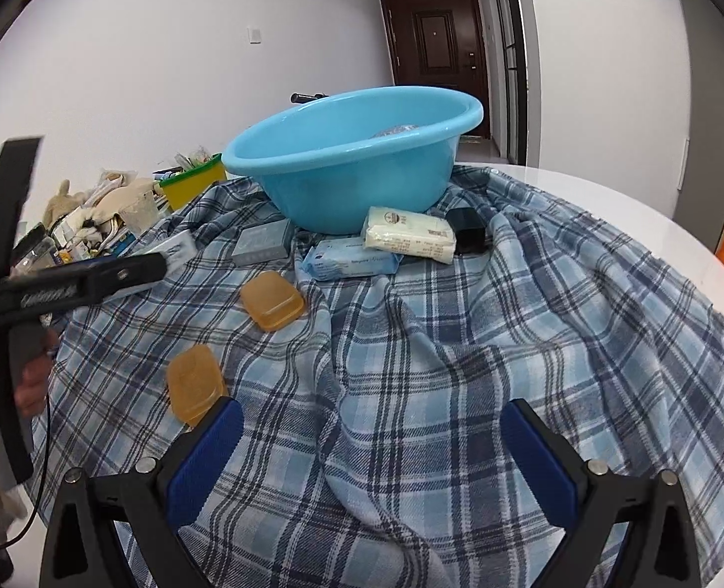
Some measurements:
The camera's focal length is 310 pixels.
(1) which one closer to camera, pixel column 608, row 423 or the basin near column 351, row 157?
Solution: pixel column 608, row 423
(2) So how far away from us is pixel column 438, row 510 in this picture? Round it. Write numbers in words.
Solution: twelve centimetres
(3) What's the depth of the plaid cloth near column 471, row 377 in this frame? Round it. Write numbers in words.
Solution: sixteen centimetres
(4) depth of pixel column 485, row 248
Round it. Write numbers in words.
Solution: twenty-six centimetres
